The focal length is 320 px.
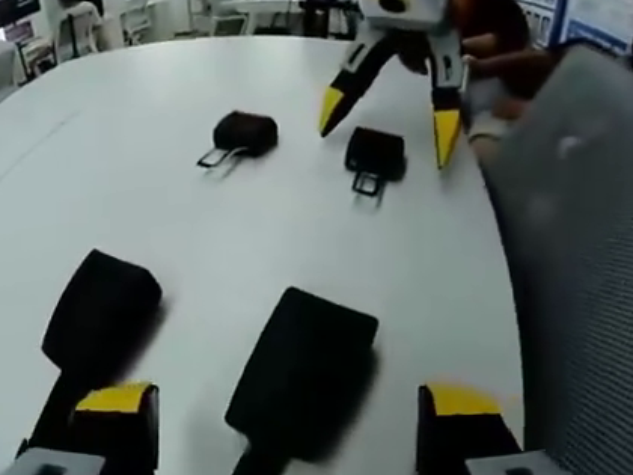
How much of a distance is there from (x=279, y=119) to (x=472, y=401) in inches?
12.53

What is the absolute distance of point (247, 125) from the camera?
0.271m

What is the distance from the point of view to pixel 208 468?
0.112 meters

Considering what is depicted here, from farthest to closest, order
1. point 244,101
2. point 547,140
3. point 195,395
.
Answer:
point 244,101 → point 547,140 → point 195,395

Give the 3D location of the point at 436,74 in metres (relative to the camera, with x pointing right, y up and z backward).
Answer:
(0.108, 0.140, -0.240)

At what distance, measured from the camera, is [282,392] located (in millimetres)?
119

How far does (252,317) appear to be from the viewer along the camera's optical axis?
0.171m

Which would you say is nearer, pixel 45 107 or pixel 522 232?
pixel 522 232

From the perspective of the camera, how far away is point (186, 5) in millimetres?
3588

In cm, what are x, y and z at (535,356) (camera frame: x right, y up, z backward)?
(15.1, -8.0, -16.9)

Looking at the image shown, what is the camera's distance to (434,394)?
9.7cm

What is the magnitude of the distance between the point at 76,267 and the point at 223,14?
2.568 metres

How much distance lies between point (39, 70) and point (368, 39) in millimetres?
3314

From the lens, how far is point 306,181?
256 mm

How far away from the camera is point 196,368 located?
0.481 ft

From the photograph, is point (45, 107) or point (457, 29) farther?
point (45, 107)

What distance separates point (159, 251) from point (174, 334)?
65 mm

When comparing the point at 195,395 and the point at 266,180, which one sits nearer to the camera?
the point at 195,395

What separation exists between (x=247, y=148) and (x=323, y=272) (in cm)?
14.2

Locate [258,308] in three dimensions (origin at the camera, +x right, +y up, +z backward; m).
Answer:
(-0.032, -0.040, -0.175)

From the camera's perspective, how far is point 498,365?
157mm

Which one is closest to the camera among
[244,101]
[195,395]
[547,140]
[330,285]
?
[195,395]
